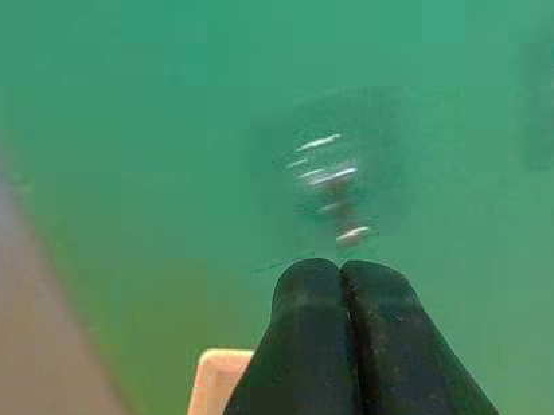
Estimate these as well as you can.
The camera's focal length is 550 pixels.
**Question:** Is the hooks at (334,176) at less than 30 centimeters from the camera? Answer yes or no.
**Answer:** Yes

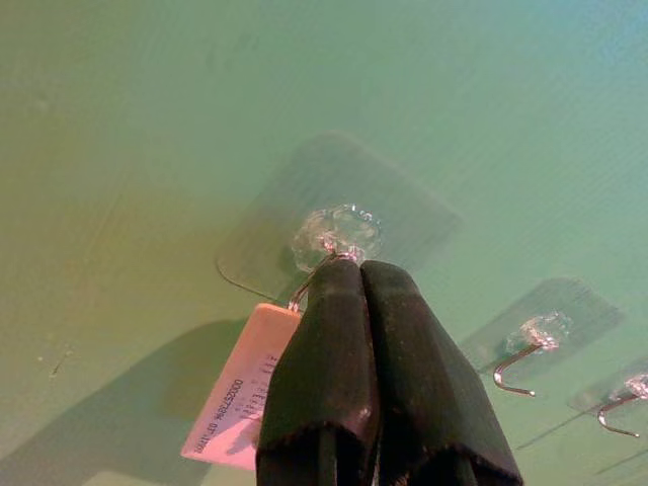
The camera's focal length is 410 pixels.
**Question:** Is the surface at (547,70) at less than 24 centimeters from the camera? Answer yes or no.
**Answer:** Yes

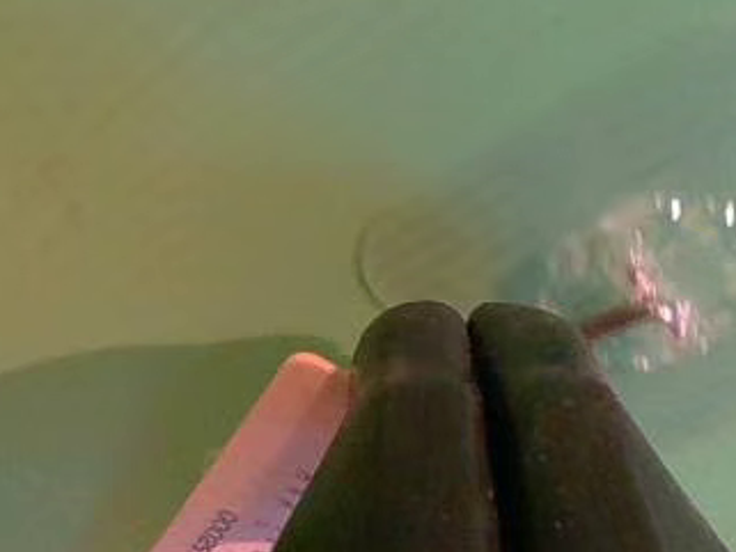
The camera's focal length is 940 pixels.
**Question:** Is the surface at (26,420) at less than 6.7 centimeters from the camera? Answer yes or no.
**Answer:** No

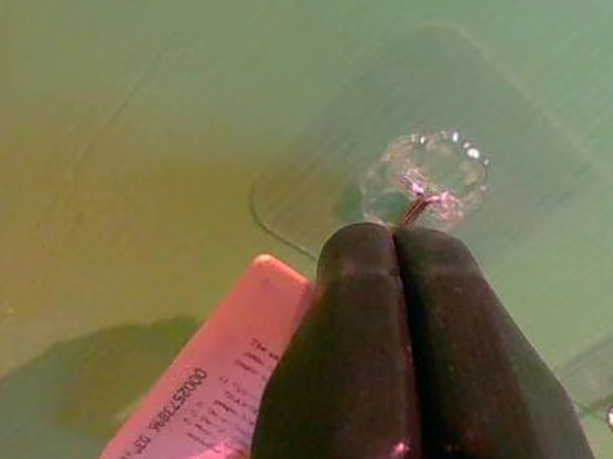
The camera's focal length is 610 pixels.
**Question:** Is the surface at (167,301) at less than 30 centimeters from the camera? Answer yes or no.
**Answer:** Yes

